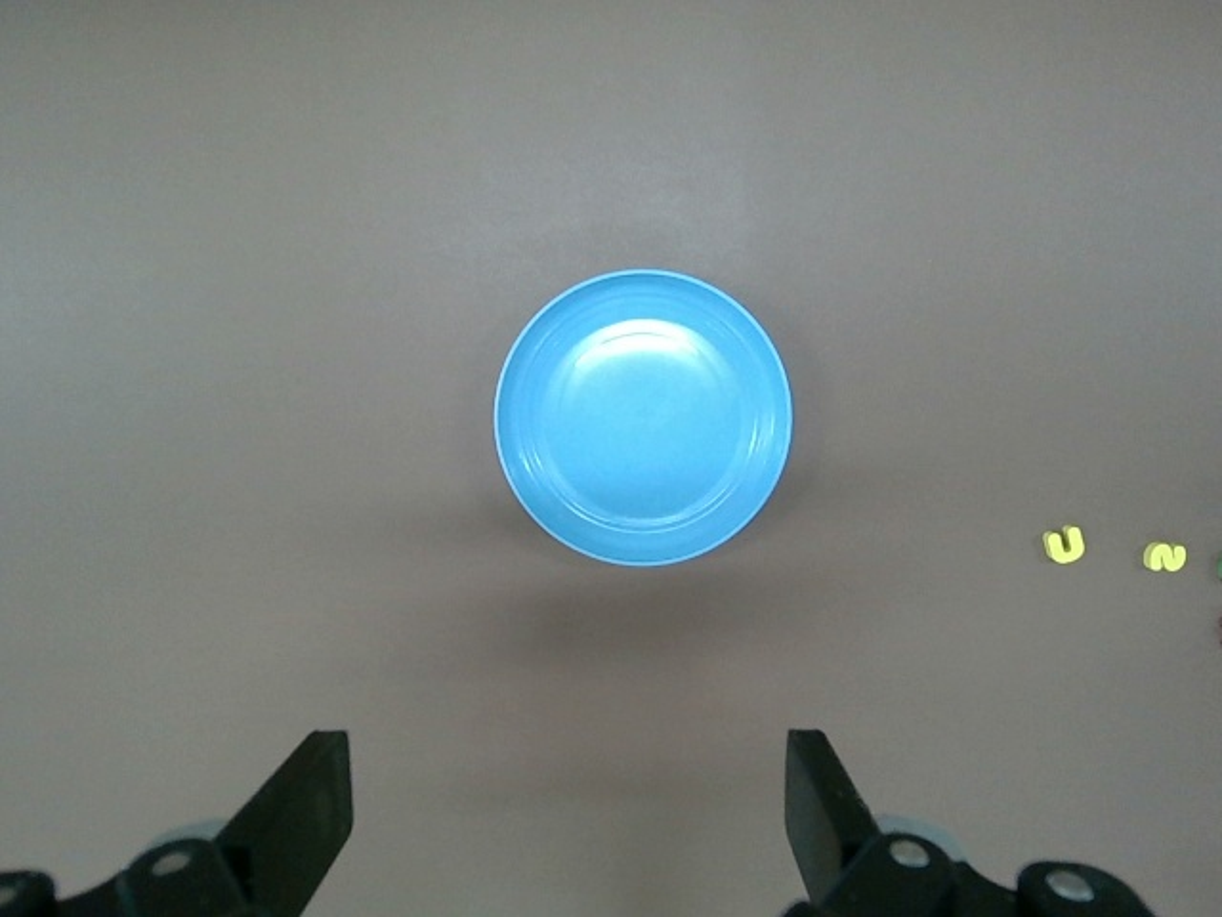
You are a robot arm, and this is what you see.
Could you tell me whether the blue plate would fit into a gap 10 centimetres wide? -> no
